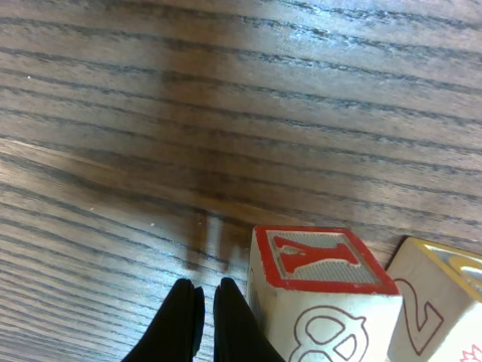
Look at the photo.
Compared with the jaws, the cream cube @ column 456, row 302 is off to the right.
The camera is separated from the cream cube @ column 456, row 302 by 2.9 inches.
